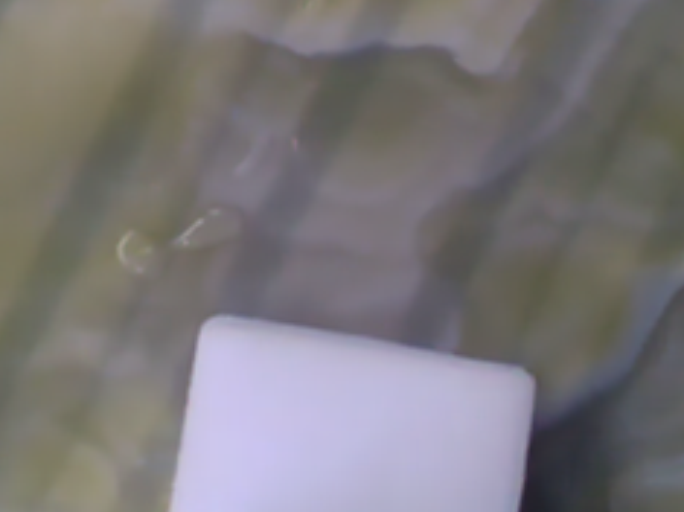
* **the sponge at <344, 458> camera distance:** 10.4in
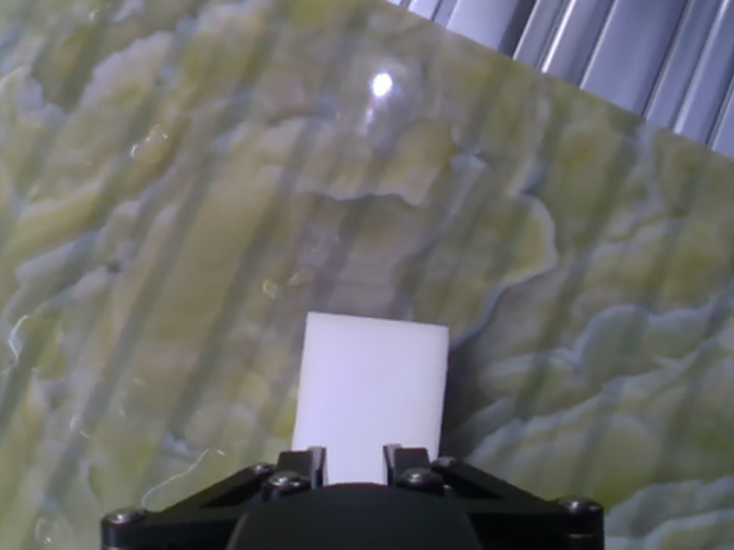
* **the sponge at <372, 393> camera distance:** 12.8in
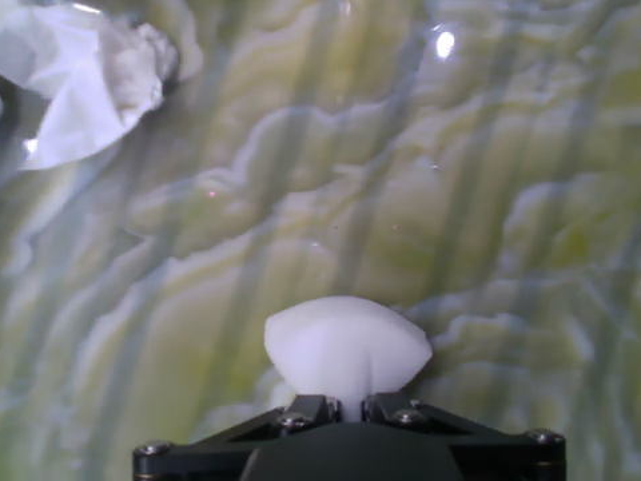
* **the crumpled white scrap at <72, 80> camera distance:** 9.6in
